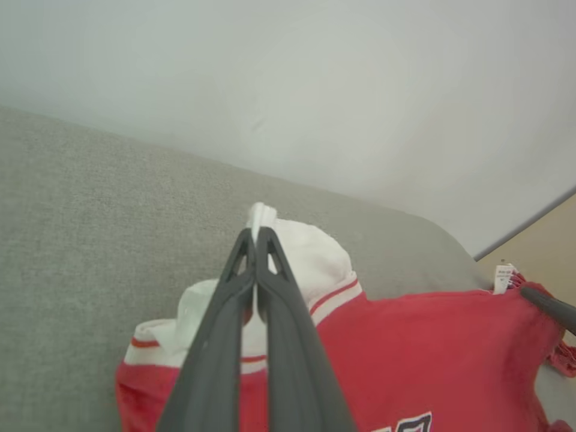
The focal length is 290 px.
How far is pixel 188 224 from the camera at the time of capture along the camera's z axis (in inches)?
8.35

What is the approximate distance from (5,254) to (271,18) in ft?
1.291

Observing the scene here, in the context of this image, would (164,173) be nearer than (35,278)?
No

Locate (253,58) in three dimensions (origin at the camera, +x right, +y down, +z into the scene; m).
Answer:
(-0.048, -0.219, 0.407)

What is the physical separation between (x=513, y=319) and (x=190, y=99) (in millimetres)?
480

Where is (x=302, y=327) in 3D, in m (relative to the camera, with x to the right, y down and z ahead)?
(0.003, 0.026, 0.066)

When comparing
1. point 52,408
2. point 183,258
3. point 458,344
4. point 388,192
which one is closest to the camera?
point 52,408

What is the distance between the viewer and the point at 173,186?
238 millimetres

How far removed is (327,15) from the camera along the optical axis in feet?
1.338

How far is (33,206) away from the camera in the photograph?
0.150m

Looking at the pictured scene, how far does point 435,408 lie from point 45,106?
1.707ft

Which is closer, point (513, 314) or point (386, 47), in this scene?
point (513, 314)

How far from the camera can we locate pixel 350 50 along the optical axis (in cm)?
45.7

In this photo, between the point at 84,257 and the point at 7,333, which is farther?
the point at 84,257

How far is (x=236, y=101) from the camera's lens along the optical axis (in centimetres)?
43.9

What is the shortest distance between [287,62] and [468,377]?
1.425ft

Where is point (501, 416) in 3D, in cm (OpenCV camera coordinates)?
(19.2, 18.0, 26.5)

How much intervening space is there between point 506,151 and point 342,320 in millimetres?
785

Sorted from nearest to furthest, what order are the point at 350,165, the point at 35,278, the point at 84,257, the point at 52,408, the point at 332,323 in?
the point at 52,408
the point at 35,278
the point at 84,257
the point at 332,323
the point at 350,165

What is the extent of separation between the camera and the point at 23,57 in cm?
29.1

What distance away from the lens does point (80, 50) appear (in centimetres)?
31.3

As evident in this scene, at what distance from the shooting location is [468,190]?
2.826ft

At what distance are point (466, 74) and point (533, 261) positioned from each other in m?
0.824
